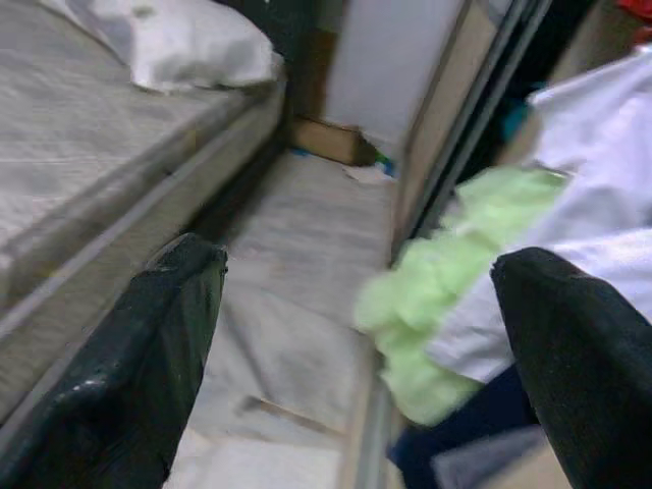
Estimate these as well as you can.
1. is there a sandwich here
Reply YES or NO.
NO
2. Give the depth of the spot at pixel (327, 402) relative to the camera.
~91.1 centimetres
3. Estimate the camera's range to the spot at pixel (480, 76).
~86.7 centimetres
